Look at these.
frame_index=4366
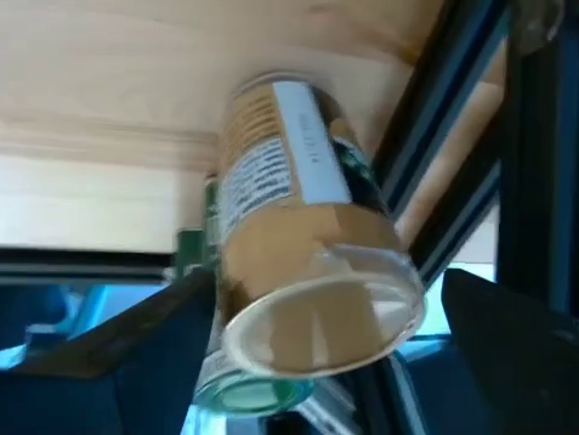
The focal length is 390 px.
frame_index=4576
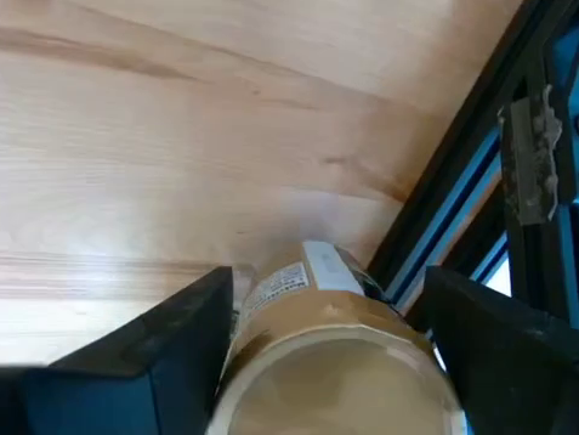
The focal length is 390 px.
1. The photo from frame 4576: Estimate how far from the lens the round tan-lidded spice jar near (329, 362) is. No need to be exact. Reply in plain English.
The camera is 83 millimetres from the round tan-lidded spice jar near (329, 362).
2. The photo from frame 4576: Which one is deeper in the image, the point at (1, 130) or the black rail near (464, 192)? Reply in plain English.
The more distant is the black rail near (464, 192).
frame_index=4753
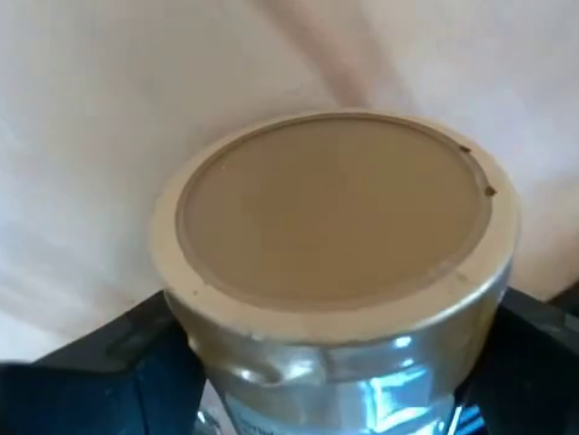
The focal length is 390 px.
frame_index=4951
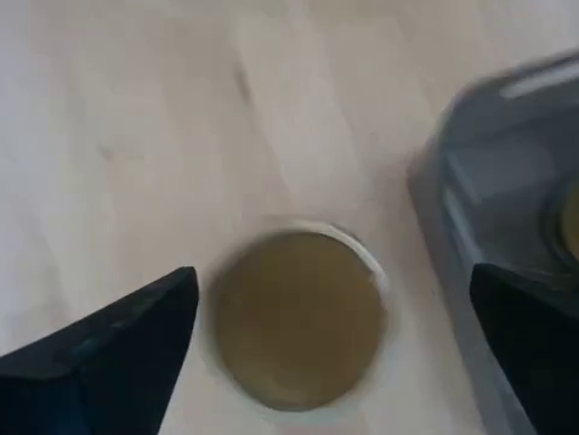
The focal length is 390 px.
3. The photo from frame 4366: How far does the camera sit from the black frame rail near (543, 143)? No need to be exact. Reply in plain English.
It's about 110 millimetres away.
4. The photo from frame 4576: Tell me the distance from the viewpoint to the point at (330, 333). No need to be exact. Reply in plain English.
It's 82 millimetres away.
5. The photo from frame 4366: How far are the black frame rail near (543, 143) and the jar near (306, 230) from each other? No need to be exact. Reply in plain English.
Around 72 millimetres.
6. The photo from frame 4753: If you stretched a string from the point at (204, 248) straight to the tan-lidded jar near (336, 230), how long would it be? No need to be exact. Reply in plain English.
That's roughly 24 millimetres.
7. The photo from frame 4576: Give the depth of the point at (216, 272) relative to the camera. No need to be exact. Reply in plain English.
97 millimetres.
